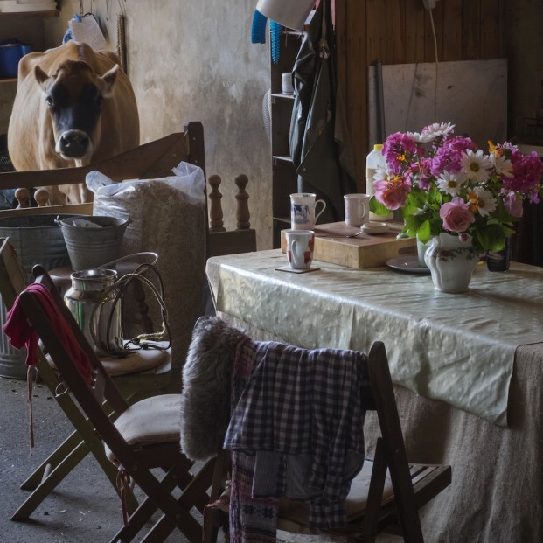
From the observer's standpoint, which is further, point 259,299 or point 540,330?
point 259,299

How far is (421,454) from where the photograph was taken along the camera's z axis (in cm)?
299

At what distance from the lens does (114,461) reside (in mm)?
2996

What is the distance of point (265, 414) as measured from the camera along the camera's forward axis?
2.25 meters

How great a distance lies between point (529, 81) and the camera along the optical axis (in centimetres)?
575

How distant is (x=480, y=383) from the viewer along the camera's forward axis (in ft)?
8.84

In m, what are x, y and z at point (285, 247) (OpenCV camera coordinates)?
(0.06, -0.09, 3.89)

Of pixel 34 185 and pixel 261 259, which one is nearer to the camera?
pixel 261 259

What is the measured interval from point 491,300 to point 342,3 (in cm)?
272

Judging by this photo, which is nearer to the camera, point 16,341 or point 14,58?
point 16,341

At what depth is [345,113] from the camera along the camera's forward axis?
5445 millimetres

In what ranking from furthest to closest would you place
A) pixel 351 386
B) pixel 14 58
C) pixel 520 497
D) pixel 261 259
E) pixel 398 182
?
pixel 14 58, pixel 261 259, pixel 398 182, pixel 520 497, pixel 351 386

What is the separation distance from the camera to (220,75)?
273 inches

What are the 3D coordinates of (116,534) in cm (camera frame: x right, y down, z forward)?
(-52, 89, 329)

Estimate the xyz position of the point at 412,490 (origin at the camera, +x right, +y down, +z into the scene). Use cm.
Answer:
(34, 53, 236)

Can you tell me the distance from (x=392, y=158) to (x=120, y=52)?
221 inches

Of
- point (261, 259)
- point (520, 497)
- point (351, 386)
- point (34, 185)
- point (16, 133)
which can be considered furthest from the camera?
point (16, 133)

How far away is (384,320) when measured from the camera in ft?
9.91

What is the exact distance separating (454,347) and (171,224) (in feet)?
9.02

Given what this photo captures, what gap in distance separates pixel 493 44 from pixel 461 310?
3232mm

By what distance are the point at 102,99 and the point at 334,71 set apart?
190 cm

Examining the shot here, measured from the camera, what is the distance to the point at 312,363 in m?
2.20

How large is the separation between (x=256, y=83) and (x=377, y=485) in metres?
4.63
